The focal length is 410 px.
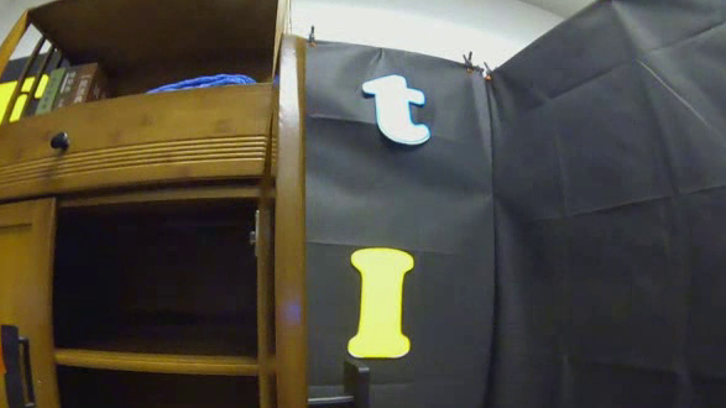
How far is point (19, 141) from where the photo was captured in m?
0.406

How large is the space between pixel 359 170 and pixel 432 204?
221 millimetres

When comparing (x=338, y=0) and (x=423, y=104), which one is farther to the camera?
(x=338, y=0)

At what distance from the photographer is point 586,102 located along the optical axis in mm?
809

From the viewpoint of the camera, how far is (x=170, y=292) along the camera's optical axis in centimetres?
72.3

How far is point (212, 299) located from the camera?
734 millimetres

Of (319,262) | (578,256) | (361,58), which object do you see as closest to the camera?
(578,256)

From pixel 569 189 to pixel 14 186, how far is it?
1045 millimetres

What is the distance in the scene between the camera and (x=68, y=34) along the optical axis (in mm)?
675

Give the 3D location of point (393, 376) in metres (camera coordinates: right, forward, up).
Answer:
(0.088, 0.910, -0.488)

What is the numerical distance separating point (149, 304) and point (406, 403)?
69.6 centimetres

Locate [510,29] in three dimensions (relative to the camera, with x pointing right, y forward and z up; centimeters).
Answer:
(73.4, 170.6, 101.7)

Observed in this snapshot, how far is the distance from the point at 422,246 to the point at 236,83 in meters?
0.674

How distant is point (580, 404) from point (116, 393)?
995 millimetres

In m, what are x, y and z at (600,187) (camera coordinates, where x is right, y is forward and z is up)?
(0.511, 0.751, 0.068)

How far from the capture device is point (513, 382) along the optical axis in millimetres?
867

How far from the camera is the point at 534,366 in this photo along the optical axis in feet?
2.689

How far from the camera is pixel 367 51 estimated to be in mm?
1240

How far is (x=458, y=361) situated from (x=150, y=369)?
2.721ft

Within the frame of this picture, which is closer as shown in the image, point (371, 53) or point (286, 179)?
point (286, 179)

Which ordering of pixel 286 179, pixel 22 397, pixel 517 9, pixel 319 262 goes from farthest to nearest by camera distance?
pixel 517 9
pixel 319 262
pixel 22 397
pixel 286 179

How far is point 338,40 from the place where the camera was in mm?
1330
